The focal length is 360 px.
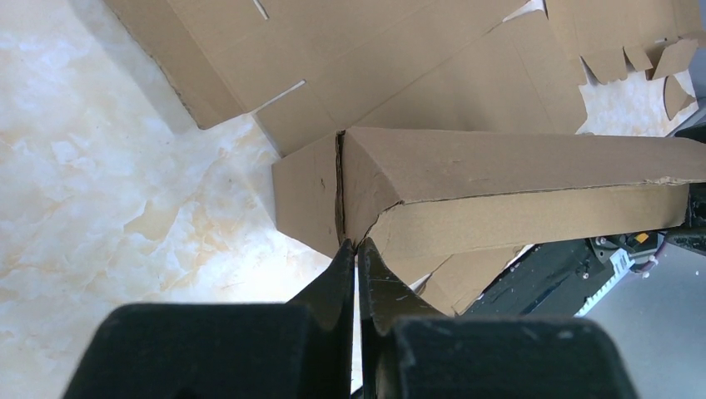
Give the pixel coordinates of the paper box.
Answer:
(499, 166)

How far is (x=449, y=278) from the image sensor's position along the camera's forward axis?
402 mm

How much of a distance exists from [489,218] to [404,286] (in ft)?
0.532

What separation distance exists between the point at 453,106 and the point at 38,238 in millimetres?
392

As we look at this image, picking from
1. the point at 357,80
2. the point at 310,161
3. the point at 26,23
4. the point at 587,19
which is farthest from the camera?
the point at 587,19

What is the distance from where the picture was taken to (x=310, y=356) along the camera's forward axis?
0.037 meters

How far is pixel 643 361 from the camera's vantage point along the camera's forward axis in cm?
53.8

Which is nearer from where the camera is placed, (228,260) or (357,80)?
(228,260)

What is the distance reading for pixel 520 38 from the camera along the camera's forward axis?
1.432ft

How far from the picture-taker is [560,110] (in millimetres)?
465

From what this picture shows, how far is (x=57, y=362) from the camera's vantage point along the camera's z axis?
268 millimetres

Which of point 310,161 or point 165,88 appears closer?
point 310,161

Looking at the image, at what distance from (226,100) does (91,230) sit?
5.73 inches

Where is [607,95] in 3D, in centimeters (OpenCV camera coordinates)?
(35.2, -14.8, 50.4)

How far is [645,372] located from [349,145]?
64.8cm

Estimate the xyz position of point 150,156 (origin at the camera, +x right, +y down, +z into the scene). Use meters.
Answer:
(-0.169, -0.035, 0.288)

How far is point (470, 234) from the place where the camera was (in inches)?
9.31

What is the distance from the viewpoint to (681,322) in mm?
576
